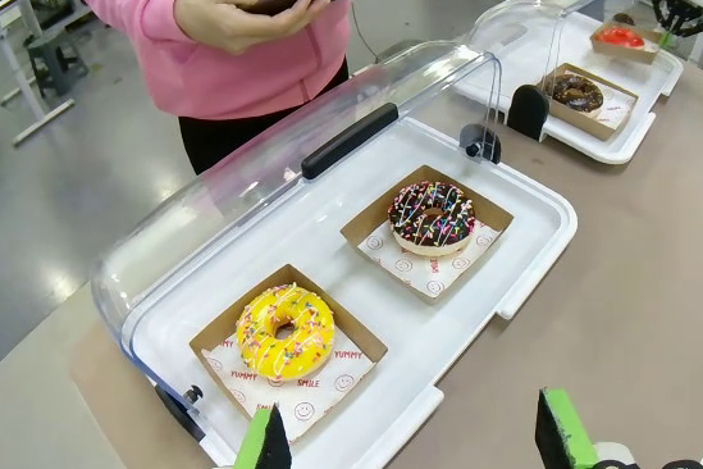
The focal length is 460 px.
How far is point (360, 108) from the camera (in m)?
0.359
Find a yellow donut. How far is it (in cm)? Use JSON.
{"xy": [291, 356], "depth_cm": 40.1}
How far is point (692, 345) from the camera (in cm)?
43.8
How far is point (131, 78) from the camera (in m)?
2.451
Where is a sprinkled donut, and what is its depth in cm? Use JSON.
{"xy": [430, 215], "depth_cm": 48.5}
